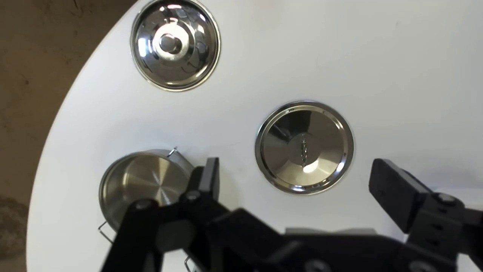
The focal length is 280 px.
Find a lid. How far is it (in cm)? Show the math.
Position in the image: (304, 144)
Opposite edges: (275, 185), (333, 109)
Size in the image = sqrt((333 - 275)^2 + (185 - 109)^2) = 96 px
Physical size: about 10.1 cm
Distance from the camera = focal length * physical size / size in the image = 280 * 10.1 / 96 = 29.5 cm
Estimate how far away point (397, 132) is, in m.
0.281
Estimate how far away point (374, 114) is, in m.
0.280
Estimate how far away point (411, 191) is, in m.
0.126
